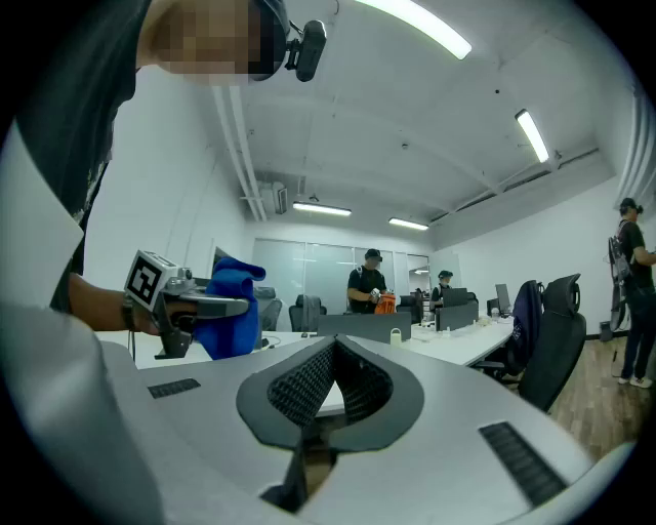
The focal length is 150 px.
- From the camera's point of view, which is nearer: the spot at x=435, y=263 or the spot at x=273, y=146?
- The spot at x=273, y=146.
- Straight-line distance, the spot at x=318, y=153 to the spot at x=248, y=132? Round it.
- 1.1m.
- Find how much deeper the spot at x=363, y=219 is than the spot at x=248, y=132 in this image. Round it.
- 2.0m.
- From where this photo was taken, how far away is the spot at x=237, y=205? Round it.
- 2.3m.
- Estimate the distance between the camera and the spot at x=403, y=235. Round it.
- 3.9m.
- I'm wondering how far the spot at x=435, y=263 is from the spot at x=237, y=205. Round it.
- 4.9m.
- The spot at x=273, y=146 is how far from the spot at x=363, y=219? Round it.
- 2.4m.
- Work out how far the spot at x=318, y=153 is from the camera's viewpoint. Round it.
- 2.2m.
